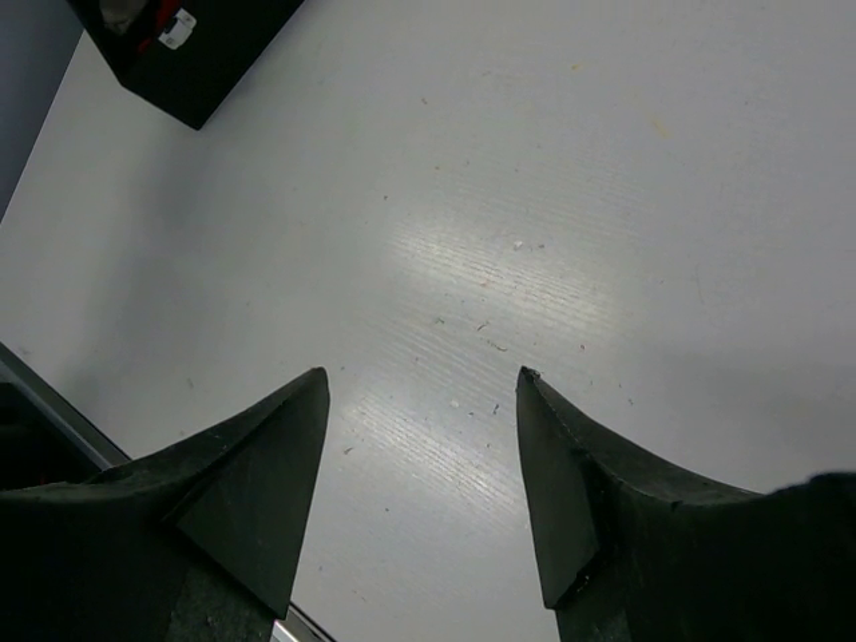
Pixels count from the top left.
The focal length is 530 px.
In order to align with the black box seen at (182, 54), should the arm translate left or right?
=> left
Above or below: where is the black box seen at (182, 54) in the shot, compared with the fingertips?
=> above
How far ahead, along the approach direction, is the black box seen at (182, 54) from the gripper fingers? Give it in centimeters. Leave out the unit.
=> 35.1
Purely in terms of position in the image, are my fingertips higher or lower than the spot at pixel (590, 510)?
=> higher
